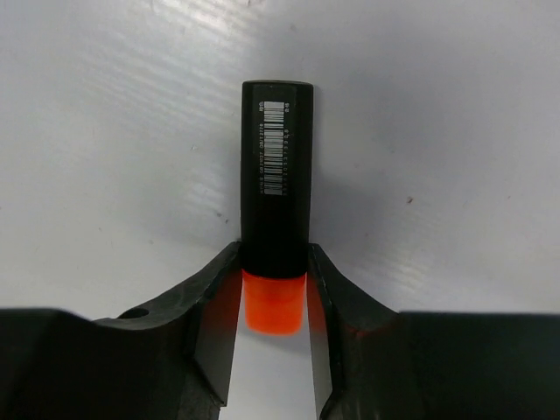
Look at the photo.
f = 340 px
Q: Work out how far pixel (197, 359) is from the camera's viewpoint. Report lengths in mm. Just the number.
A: 76
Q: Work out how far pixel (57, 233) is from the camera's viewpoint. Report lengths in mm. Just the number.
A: 145
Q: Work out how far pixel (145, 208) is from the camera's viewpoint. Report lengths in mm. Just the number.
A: 140
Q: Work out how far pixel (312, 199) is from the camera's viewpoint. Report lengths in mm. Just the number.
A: 138
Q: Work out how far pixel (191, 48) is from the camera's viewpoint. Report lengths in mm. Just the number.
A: 115
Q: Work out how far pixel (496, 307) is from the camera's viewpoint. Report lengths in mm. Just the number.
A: 161
